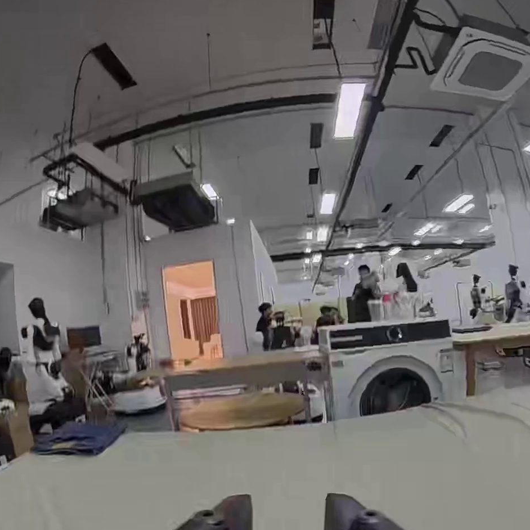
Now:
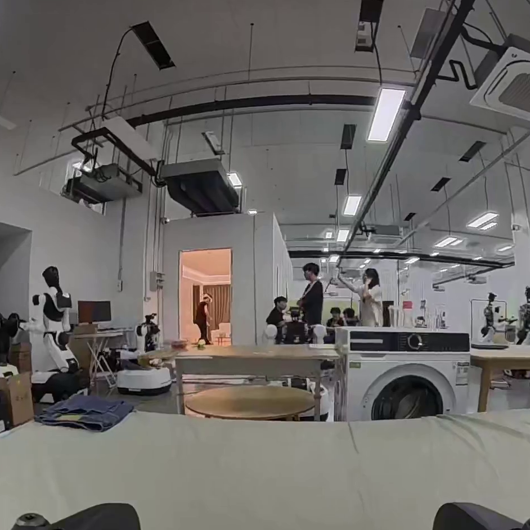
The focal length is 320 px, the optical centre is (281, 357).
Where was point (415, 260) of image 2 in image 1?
[398, 251]
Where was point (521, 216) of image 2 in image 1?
[497, 194]
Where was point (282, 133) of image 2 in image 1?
[251, 139]
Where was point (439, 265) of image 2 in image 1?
[422, 253]
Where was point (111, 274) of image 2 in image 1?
[96, 298]
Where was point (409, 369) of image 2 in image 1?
[392, 362]
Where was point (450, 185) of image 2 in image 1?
[423, 172]
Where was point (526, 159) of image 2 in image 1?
[496, 137]
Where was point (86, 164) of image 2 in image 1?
[60, 192]
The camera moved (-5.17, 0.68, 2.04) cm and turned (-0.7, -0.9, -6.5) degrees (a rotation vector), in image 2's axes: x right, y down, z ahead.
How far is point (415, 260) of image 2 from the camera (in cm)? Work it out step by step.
Match in image 1: (398, 251)
Lens distortion: too large to triangulate
Estimated depth: about 768.9 cm
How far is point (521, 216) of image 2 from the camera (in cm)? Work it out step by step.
Match in image 1: (497, 194)
Lens distortion: too large to triangulate
Estimated depth: about 507.7 cm
